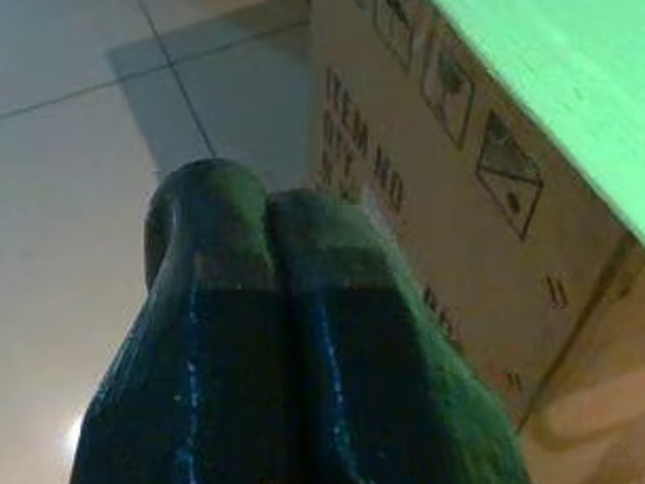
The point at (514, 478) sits 6.9 cm from the camera.
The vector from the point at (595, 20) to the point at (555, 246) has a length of 15.3 cm.
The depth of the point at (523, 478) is 6.9 cm.
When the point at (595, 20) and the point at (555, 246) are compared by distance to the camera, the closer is the point at (595, 20).
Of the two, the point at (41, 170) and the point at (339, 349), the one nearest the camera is the point at (339, 349).
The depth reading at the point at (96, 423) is 6.5 cm.
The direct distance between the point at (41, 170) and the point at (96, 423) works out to 89.7 cm.
